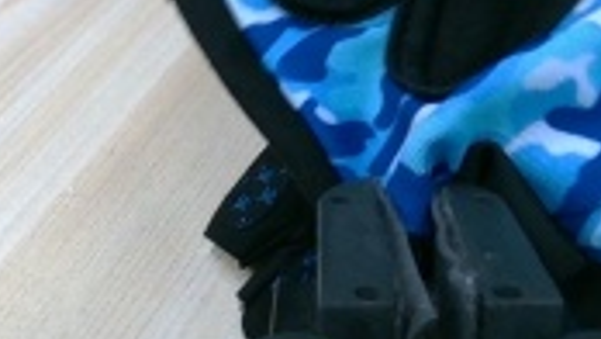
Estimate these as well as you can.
How much larger is the depth of the spot at (74, 46) than that of the spot at (181, 167)? Tell me briefly.
3.4 cm more distance.
Would you say the spot at (70, 15) or the spot at (139, 185) is farther from the camera? Tell me briefly.
I'd go with the spot at (70, 15).
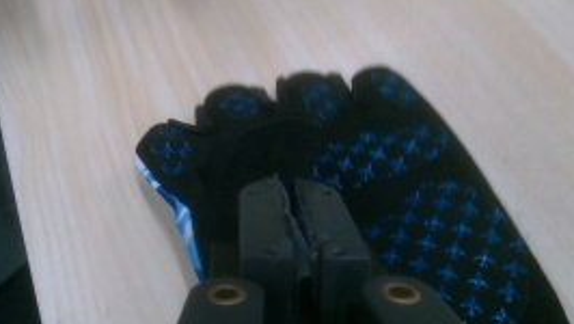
How much larger is the depth of the spot at (406, 52) than that of the spot at (156, 212)? Tell me briefly.
2.4 cm more distance.
Would you say the spot at (236, 18) or the spot at (91, 182) is farther from the camera? Tell me briefly.
I'd go with the spot at (236, 18).
